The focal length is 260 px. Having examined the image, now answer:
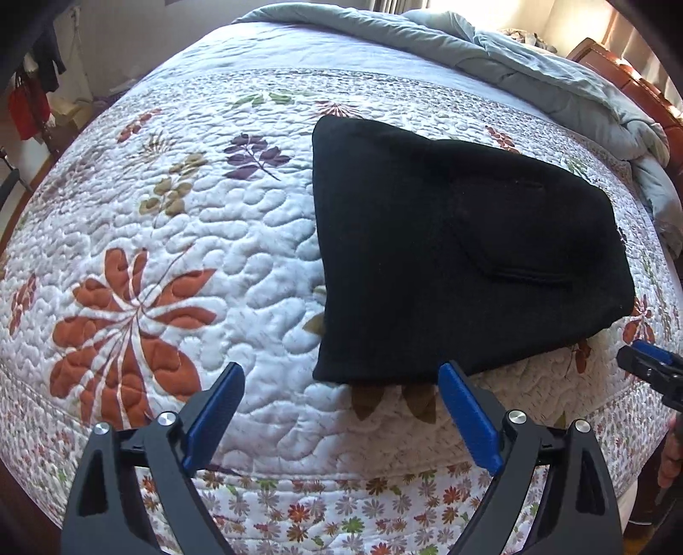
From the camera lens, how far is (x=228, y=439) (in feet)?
0.416

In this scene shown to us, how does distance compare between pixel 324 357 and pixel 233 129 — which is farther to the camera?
pixel 233 129

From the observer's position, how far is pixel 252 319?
15.9 cm

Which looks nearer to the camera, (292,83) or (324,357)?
(324,357)

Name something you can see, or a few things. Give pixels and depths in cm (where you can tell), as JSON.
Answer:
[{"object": "floral quilt", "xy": [171, 256], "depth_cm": 16.8}, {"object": "grey duvet", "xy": [534, 64]}, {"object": "black pants", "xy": [448, 256], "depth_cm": 15.3}, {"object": "wooden headboard", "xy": [640, 86]}]

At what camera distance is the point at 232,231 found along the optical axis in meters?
0.186

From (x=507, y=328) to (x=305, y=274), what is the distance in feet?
0.443

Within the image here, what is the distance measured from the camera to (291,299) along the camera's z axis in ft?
0.554

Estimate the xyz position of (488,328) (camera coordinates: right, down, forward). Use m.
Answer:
(0.083, 0.022, 0.130)

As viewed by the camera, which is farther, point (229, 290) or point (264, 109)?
point (264, 109)

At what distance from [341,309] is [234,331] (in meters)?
0.073

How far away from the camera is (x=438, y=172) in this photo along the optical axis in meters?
0.181

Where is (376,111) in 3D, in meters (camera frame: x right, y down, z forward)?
(0.051, -0.254, 0.308)

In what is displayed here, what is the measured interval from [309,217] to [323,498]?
201mm

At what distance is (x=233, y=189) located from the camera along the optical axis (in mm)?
205

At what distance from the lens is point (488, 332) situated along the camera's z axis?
0.422ft

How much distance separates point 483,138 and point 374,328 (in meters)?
0.384

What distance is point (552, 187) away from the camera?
17.1 cm
